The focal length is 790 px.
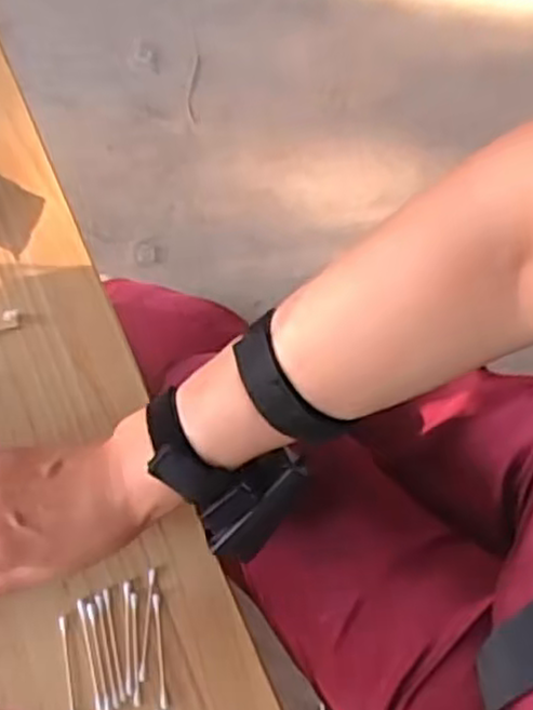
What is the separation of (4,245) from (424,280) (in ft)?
1.15

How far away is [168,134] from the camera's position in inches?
56.03

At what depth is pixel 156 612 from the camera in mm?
495

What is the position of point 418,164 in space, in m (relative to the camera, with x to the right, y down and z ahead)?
(0.239, -0.297, 1.387)

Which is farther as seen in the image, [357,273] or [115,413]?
[115,413]

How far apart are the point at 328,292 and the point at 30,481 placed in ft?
0.64

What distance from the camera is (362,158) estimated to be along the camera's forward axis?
1.37m

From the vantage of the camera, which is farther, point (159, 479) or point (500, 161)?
point (159, 479)

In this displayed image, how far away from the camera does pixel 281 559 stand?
0.48 meters

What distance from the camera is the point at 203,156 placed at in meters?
1.41

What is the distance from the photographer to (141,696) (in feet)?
1.55

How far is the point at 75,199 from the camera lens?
4.304ft

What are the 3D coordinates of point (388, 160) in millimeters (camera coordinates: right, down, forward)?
(190, -303, 1376)

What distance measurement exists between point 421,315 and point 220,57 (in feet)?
4.21

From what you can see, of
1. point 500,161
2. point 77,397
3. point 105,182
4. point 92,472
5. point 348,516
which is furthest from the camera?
point 105,182

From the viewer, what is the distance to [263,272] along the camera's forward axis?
1.27m

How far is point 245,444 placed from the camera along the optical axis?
1.369 feet

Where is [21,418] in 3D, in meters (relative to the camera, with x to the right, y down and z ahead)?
(-0.172, 0.044, 0.543)

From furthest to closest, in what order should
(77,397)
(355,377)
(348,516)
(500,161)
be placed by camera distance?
(77,397)
(348,516)
(355,377)
(500,161)

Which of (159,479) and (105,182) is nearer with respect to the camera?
(159,479)

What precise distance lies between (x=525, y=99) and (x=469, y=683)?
1.30 metres

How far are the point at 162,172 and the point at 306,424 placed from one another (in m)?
1.04

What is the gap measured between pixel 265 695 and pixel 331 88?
116.0cm
